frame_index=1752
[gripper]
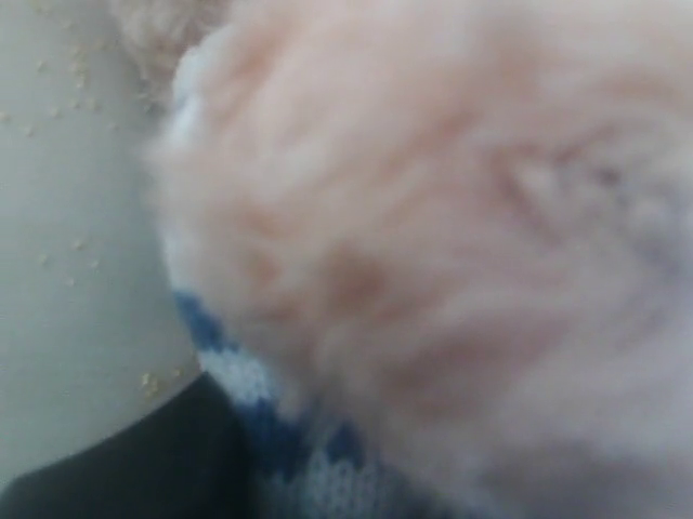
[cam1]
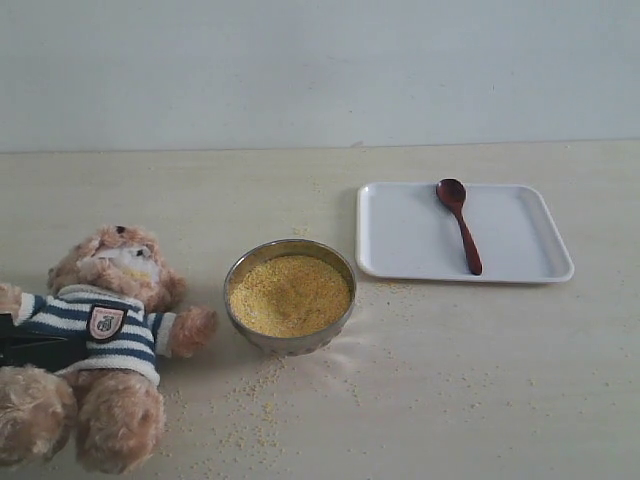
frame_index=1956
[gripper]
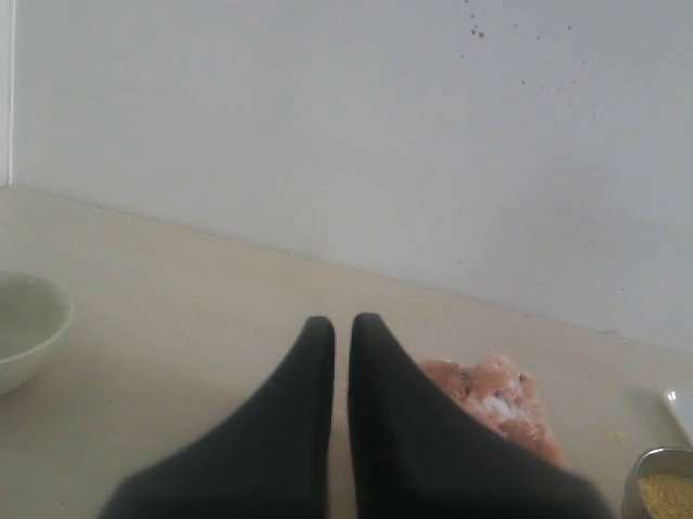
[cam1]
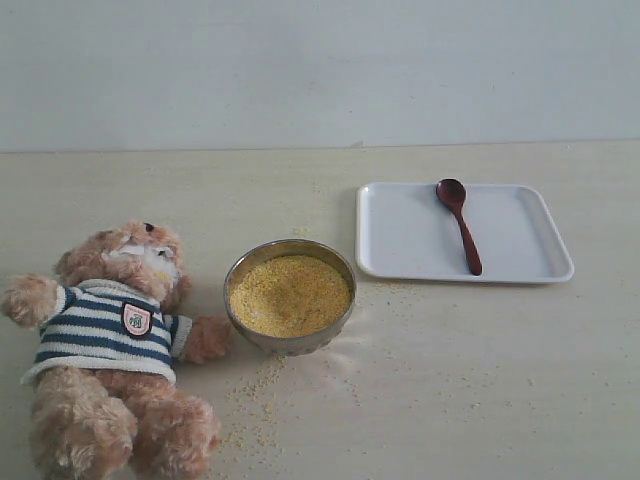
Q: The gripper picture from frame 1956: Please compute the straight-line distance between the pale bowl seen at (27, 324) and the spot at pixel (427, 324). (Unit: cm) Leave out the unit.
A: 40.4
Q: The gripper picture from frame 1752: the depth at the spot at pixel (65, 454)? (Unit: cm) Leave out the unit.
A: 12.2
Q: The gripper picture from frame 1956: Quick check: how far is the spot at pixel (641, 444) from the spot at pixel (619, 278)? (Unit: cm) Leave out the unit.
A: 24.9
